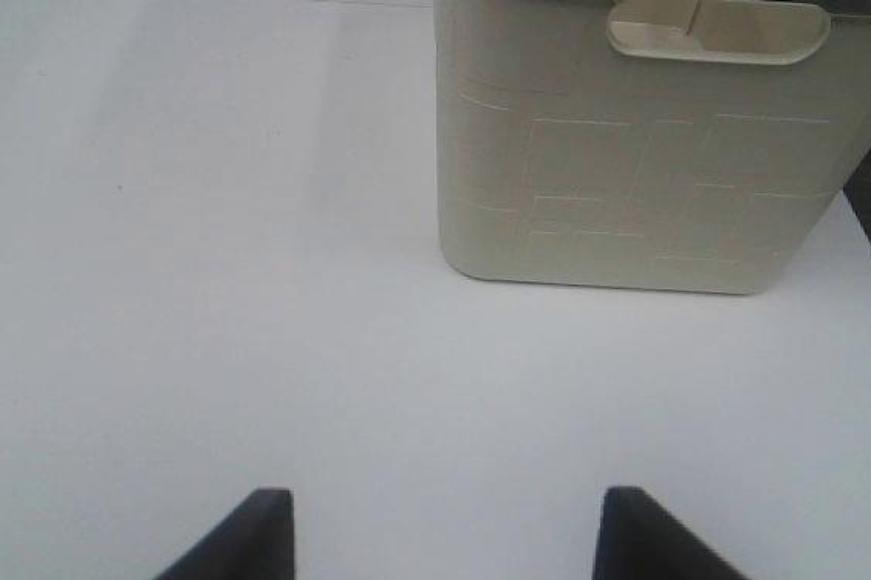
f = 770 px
How far do I need to slide sideways to line up with the beige bin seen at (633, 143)? Answer: Right: 3.6 inches
If the end effector travels 20 inches straight along where it's pointed, does it stop short of the beige bin? Answer: No
how about the beige bin, up or down from the gripper's centerline in the gripper cam? Answer: Up
